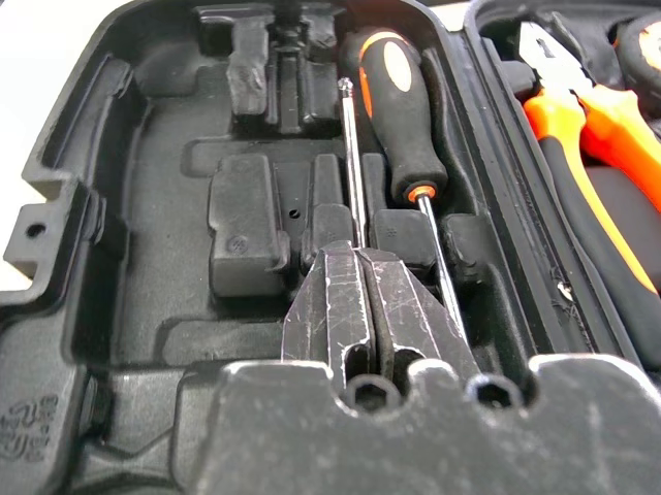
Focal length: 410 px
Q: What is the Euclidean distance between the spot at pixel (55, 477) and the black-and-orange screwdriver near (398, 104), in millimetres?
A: ~144 millimetres
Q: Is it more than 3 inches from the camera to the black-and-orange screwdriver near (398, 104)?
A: Yes.
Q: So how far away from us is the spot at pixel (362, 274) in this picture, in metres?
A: I'd estimate 0.079 metres.
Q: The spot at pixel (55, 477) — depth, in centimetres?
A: 8.5 centimetres from the camera.
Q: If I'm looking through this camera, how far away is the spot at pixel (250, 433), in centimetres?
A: About 4.5 centimetres from the camera.
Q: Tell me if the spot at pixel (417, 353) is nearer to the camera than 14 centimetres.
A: Yes.
